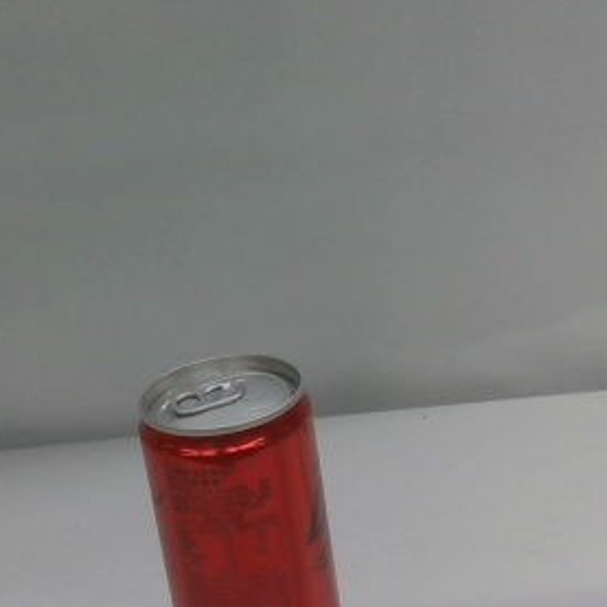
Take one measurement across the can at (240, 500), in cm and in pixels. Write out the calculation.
Actual size ≈ 5.1 cm
Edge pixels: (155, 513), (320, 488)
Size in pixels = sqrt((320 - 155)^2 + (513 - 488)^2) = 167 px
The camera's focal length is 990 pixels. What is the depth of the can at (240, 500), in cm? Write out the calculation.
Distance from the camera = focal length * actual size / size in pixels = 990 * 5.1 / 167 = 30.2 cm
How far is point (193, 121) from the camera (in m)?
0.571
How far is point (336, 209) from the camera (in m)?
0.584
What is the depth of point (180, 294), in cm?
60.8
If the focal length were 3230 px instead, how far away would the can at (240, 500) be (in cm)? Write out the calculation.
Distance from the camera = focal length * actual size / size in pixels = 3230 * 5.1 / 167 = 98.6 cm
